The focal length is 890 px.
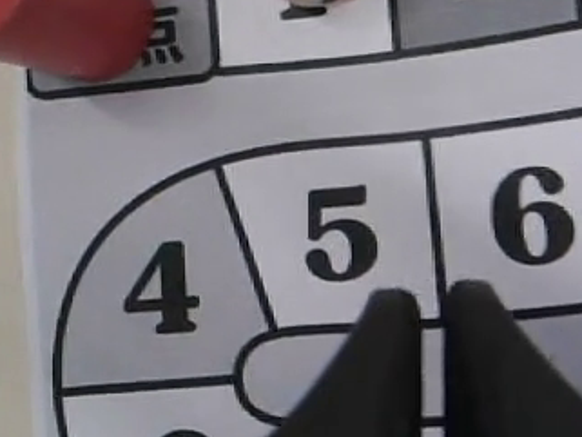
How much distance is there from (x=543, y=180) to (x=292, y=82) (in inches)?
2.67

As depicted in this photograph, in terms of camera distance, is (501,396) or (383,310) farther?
(383,310)

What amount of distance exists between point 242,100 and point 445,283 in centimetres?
7.0

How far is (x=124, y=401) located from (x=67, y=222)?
49mm

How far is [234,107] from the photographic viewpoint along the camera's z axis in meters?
0.232

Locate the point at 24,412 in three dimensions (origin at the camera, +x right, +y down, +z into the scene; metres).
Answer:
(-0.068, 0.049, 0.248)

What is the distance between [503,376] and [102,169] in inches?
6.71

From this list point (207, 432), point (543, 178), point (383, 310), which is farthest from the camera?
point (207, 432)

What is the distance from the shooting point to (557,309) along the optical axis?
20.9cm

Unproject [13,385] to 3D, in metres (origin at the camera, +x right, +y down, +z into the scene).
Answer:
(-0.071, 0.043, 0.248)

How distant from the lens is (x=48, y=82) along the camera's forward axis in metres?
0.246

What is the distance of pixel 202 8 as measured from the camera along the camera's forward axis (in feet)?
0.769

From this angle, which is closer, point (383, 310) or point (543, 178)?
point (383, 310)

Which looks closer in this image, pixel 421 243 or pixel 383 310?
pixel 383 310

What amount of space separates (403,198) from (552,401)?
0.137 m

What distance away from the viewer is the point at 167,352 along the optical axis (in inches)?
9.32

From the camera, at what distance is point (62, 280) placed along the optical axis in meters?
0.245

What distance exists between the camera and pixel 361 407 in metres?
0.086

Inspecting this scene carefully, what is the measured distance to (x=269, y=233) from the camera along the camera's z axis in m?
0.229

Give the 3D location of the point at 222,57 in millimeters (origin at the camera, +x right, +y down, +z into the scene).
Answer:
(-18, -42, 233)

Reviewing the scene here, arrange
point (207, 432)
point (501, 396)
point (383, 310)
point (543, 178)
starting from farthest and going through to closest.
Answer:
point (207, 432)
point (543, 178)
point (383, 310)
point (501, 396)

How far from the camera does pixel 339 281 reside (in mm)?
224
